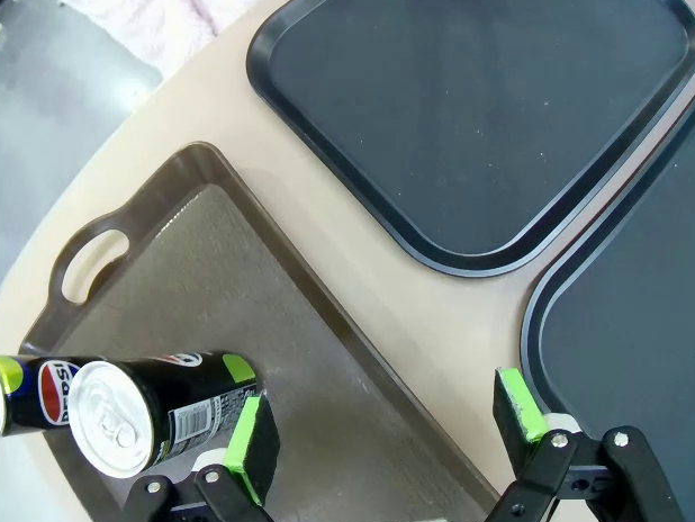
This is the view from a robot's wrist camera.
[request] Give the depth of the glossy brown tray seen at (325, 294) relative to the camera. Answer in mm.
[reply] 238 mm
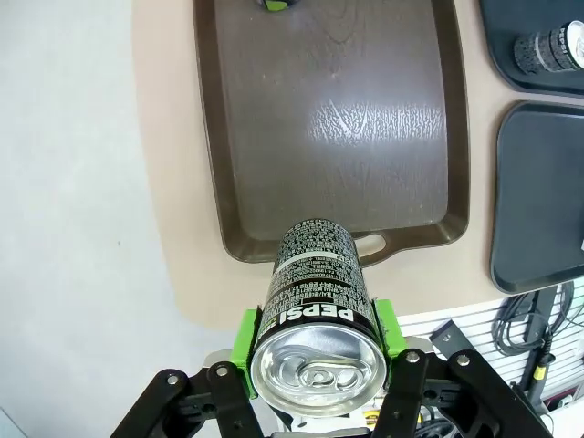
[request] Give the depth of the brown tray seen at (328, 119) relative to the camera. Answer in mm.
[reply] 343 mm
